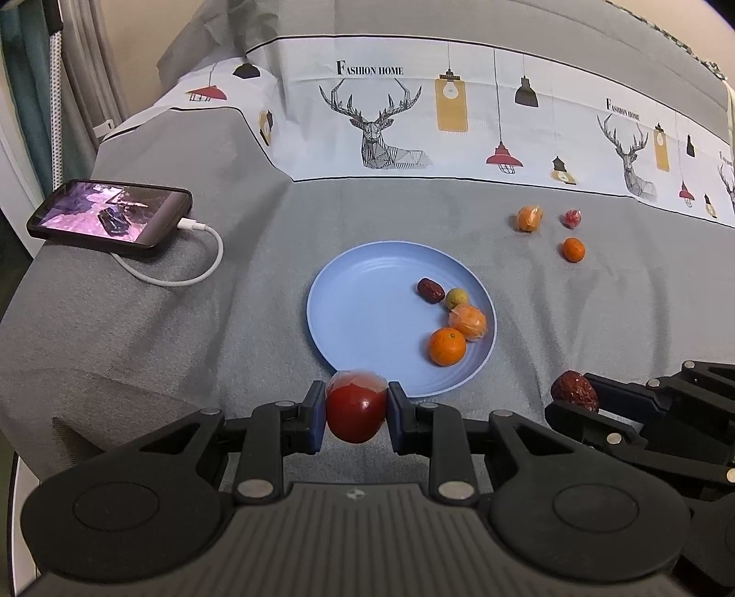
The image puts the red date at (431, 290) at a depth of thirty-seven centimetres.
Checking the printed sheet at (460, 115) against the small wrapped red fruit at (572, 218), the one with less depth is the small wrapped red fruit.
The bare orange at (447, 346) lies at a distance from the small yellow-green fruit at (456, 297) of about seven centimetres.
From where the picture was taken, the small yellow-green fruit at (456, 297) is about thirty-six centimetres away.
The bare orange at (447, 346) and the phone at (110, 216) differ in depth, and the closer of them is the phone.
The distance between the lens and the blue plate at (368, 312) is thirty-seven centimetres.
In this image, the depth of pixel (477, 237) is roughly forty-six centimetres.
